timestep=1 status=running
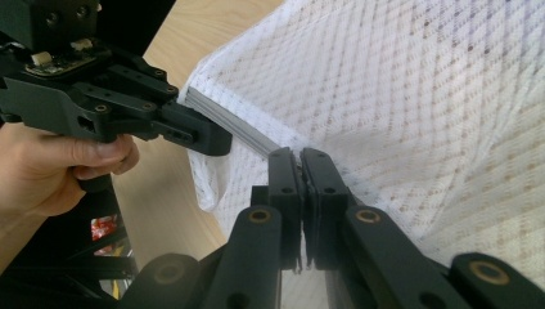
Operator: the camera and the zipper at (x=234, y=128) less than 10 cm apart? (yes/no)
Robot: no
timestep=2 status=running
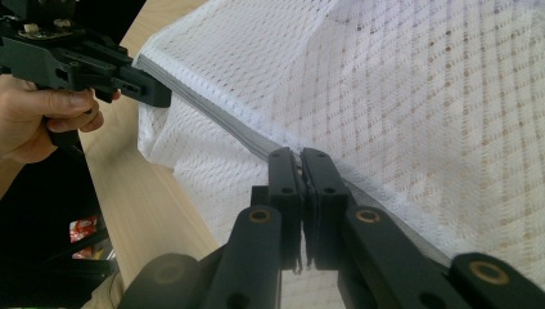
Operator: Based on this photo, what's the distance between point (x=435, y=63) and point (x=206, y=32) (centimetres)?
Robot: 15.6 cm
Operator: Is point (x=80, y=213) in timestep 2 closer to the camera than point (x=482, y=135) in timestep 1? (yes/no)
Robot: no
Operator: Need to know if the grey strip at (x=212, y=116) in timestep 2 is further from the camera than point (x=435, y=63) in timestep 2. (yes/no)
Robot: yes
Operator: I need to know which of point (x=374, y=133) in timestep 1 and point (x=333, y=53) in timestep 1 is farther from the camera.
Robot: point (x=333, y=53) in timestep 1
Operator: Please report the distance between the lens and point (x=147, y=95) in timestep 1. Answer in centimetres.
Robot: 16.1 cm
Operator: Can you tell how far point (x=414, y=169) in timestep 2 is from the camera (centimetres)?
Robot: 12.6 cm
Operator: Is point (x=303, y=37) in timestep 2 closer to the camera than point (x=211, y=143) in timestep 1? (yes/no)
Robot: no
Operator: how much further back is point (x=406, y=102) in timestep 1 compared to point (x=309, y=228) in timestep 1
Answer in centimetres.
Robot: 5.6 cm
